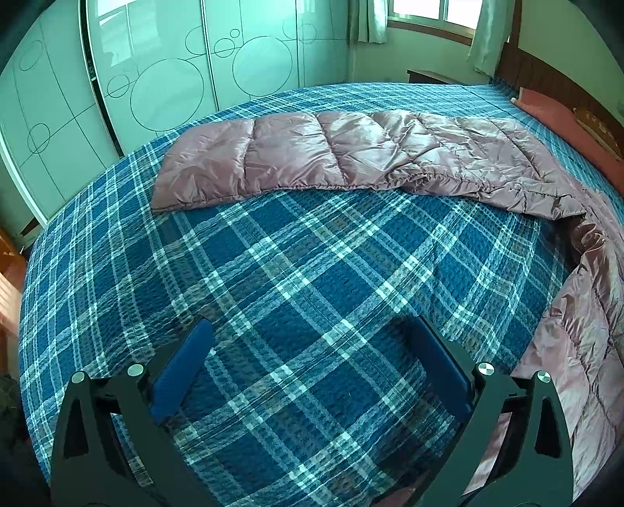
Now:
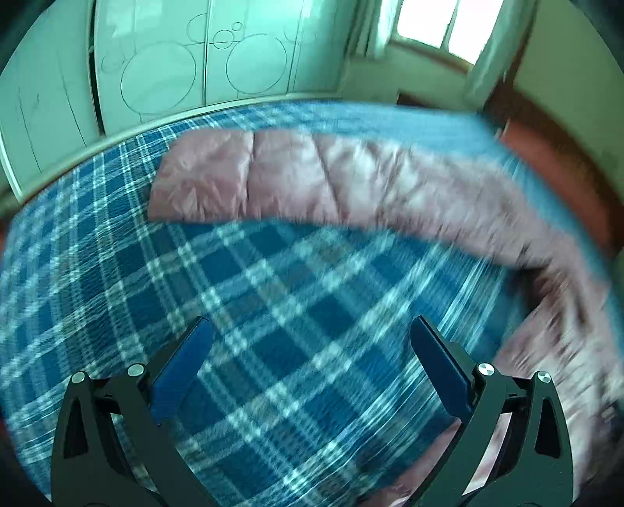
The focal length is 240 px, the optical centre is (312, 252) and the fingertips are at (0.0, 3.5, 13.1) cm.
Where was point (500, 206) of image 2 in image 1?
[525, 158]
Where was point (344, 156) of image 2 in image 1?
[349, 127]
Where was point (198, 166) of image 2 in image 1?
[198, 155]
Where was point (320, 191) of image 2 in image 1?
[322, 160]
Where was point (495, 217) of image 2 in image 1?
[521, 169]
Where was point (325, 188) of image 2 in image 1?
[328, 157]
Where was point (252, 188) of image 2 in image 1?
[250, 165]
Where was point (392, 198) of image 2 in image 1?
[403, 159]
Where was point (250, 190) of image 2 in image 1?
[248, 167]
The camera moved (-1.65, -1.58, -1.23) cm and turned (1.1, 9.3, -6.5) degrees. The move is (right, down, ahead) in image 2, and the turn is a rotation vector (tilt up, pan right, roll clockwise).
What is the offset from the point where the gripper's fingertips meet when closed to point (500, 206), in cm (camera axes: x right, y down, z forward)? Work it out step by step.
Same point in image 1: (525, 158)
Lens distortion: too large to triangulate
Depth: about 21.5 cm
Right of the camera: about 22.3 cm
Down from the camera: about -5.5 cm
Offset = (right, down, depth) - fingertips = (22.3, -5.5, 21.5) - (0.0, 3.5, 13.1) = (22.3, -9.0, 8.4) cm
Between the fingers? no
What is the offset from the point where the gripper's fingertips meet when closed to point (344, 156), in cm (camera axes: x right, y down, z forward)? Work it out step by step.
Same point in image 1: (349, 127)
Lens distortion: too large to triangulate
Depth: about 20.4 cm
Right of the camera: about 2.9 cm
Down from the camera: about -8.7 cm
Offset = (right, down, depth) - fingertips = (2.9, -8.7, 20.4) - (0.0, 3.5, 13.1) = (2.9, -12.2, 7.3) cm
Between the fingers? no
